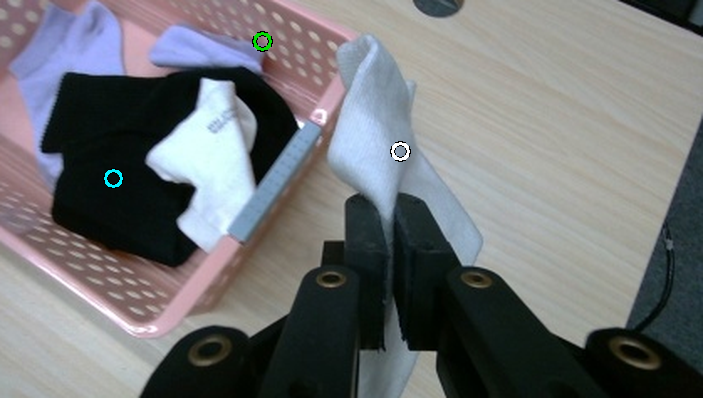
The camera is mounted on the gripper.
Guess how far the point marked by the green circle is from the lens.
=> 0.282 meters.
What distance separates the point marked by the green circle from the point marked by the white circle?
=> 0.224 meters.
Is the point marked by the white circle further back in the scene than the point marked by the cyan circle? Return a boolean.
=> False
